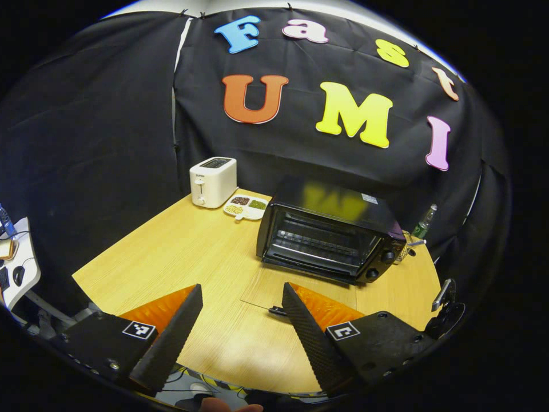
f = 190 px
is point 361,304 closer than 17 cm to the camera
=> no
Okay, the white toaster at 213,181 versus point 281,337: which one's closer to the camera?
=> point 281,337
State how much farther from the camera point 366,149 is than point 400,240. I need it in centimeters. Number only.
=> 37.0
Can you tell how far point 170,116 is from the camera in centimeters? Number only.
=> 69.5
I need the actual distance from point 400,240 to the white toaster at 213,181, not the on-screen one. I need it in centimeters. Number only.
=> 55.7
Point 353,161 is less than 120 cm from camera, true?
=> yes
